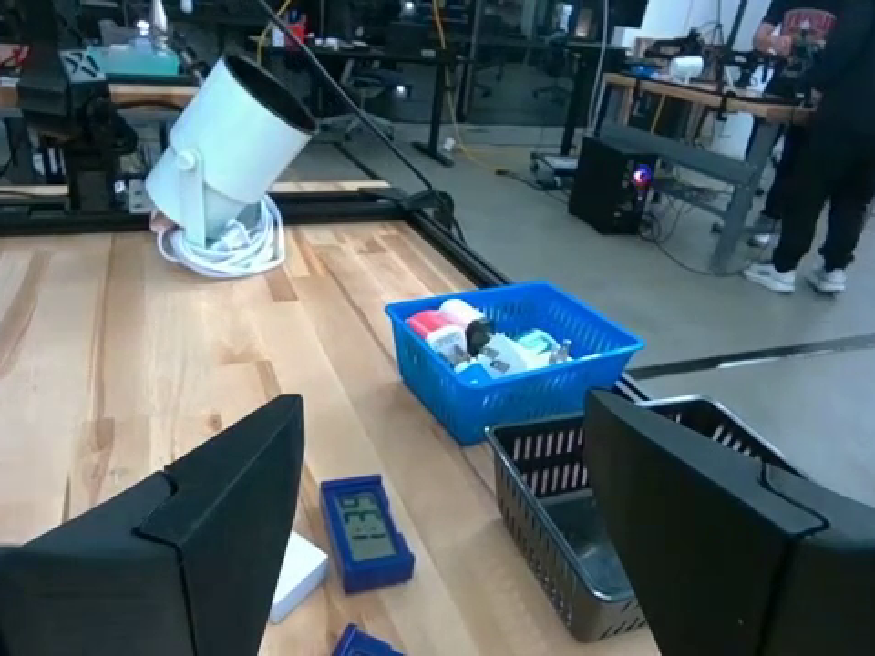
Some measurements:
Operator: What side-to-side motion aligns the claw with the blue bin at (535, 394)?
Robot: Right 7.5 cm.
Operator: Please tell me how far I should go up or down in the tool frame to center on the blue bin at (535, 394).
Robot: Down 11.8 cm.
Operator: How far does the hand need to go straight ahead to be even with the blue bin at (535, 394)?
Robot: Roughly 24.5 cm.
